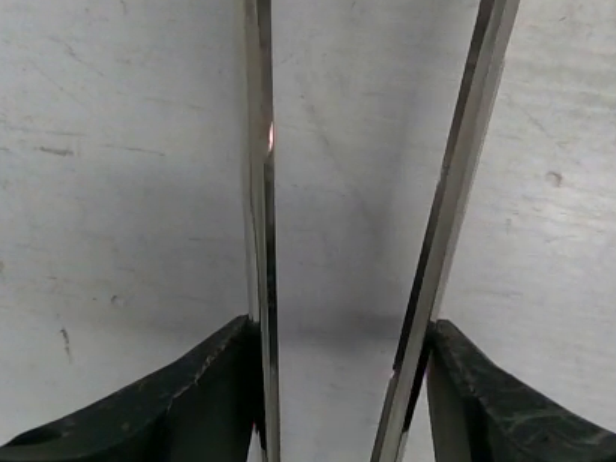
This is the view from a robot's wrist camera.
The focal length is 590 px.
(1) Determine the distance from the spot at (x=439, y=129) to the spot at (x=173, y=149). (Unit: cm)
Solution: 7
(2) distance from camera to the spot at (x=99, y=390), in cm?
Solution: 19
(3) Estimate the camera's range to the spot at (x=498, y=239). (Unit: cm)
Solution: 15
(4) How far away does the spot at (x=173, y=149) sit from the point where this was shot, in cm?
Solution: 16
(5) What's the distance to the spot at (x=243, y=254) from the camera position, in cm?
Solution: 16
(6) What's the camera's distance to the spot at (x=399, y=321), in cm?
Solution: 17
